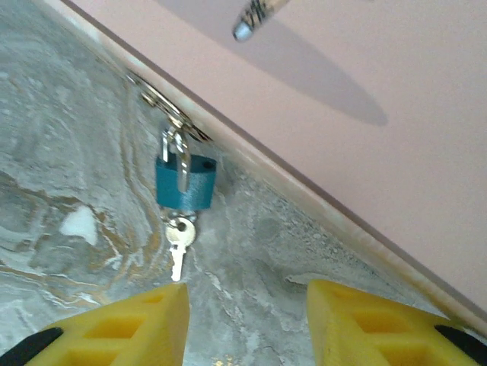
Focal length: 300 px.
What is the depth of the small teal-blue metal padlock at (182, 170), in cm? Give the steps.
Actual span: about 2.6 cm
Endpoints: (155, 168), (215, 174)
Span in pixels = sqrt((215 - 155)^2 + (174 - 168)^2) = 60 px
Depth = focal length * actual span / span in pixels = 300 * 2.6 / 60 = 13.0 cm
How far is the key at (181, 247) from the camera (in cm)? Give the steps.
Actual span: about 2.6 cm
Endpoints: (181, 217), (181, 271)
Span in pixels = 271 - 217 = 54 px
Depth = focal length * actual span / span in pixels = 300 * 2.6 / 54 = 14.4 cm
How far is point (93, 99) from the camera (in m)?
0.164
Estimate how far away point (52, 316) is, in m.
0.149
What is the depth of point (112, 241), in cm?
15.1
